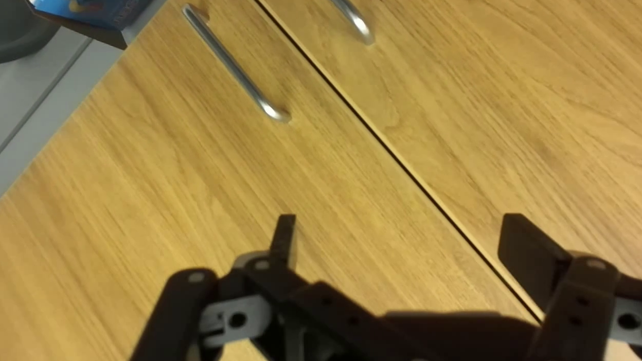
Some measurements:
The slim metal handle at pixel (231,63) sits 25 centimeters from the camera.
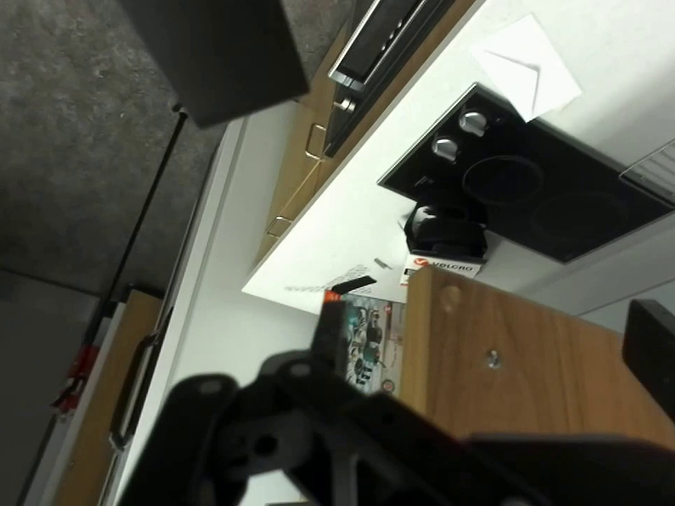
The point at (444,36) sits 74 centimeters from the camera.
